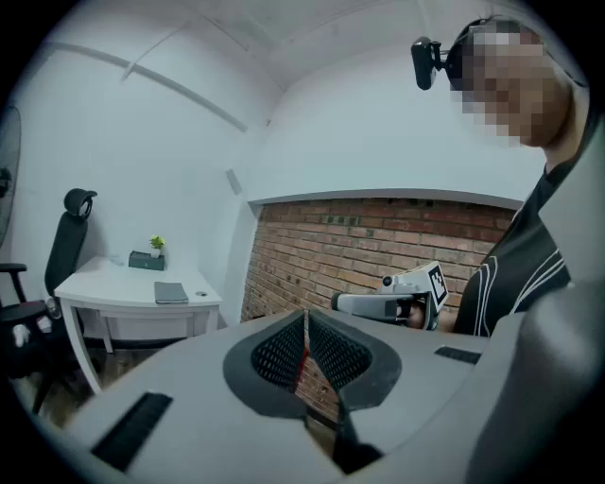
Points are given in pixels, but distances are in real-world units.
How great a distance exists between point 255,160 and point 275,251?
0.945 m

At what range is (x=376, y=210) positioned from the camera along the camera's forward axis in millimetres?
655

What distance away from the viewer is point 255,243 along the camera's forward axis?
1206 mm

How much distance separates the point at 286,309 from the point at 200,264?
0.792 metres

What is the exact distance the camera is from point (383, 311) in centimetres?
14.5

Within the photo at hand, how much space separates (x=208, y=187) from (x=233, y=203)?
0.261m

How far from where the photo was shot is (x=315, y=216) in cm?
87.5

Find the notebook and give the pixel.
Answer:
(172,293)

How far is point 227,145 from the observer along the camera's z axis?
40.84 inches

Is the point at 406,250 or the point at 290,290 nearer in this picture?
the point at 406,250

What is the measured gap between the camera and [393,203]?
1.991 ft

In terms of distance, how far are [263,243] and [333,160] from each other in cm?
79.8

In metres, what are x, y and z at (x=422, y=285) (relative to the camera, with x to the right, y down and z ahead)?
(0.169, 0.063, 0.164)

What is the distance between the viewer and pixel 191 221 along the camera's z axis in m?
0.937

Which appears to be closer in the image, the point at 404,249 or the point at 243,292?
the point at 404,249

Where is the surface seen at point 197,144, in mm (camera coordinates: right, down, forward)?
(-842, -770, 850)

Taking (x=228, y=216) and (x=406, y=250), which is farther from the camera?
(x=228, y=216)

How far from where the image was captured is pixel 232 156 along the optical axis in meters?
1.093
